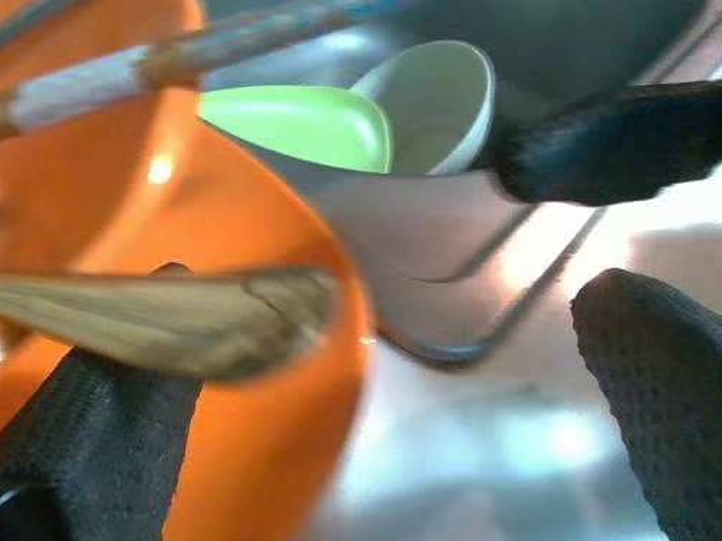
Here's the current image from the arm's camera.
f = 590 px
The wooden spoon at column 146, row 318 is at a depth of 7 centimeters.
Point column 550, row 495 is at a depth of 15 centimeters.
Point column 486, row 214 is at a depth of 20 centimeters.
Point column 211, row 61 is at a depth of 11 centimeters.
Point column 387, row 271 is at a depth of 18 centimeters.
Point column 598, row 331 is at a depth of 10 centimeters.
